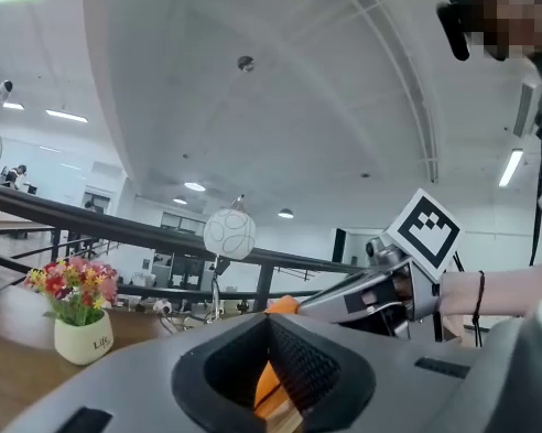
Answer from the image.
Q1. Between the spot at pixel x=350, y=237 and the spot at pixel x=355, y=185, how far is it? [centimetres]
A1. about 227 centimetres

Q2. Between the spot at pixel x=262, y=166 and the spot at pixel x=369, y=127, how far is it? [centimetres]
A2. about 261 centimetres

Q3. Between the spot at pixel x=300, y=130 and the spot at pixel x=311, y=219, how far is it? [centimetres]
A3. about 364 centimetres

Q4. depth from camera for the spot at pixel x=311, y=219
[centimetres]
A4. about 608 centimetres

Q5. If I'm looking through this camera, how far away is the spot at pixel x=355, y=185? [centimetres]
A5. about 422 centimetres

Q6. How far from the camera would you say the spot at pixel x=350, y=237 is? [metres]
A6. about 5.71 metres

